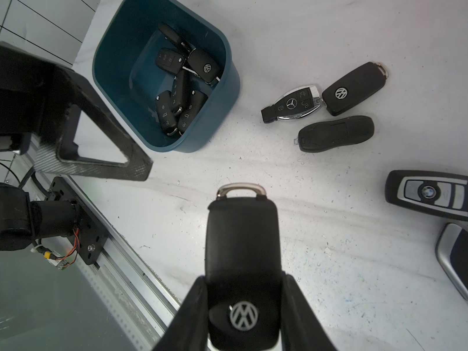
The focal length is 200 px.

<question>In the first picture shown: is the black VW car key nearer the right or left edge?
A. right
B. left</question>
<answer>A</answer>
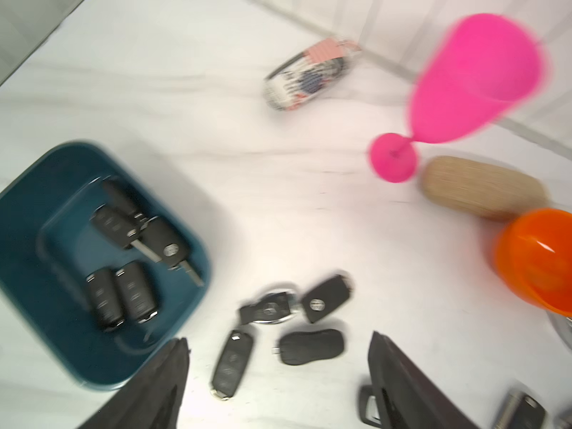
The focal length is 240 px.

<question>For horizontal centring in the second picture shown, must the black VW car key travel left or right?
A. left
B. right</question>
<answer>B</answer>
